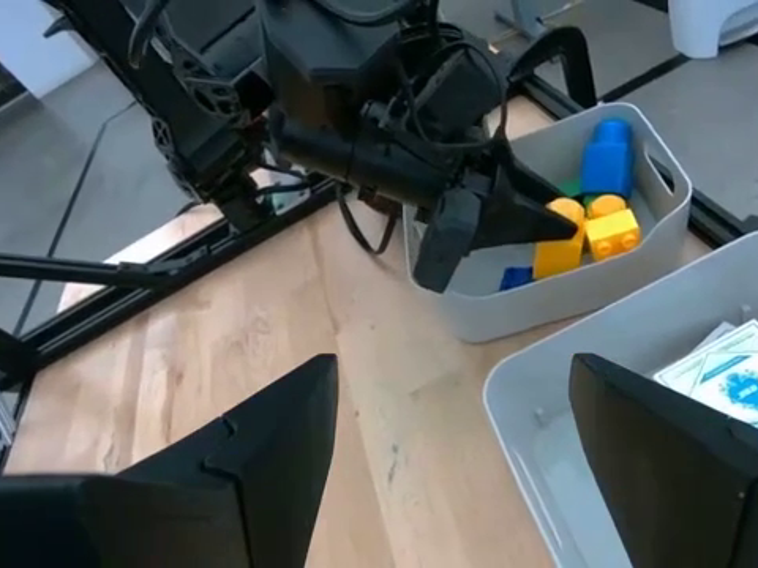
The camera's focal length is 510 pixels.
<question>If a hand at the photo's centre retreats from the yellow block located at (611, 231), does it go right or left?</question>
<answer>left</answer>
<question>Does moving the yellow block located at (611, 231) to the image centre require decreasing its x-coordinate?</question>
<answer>yes</answer>
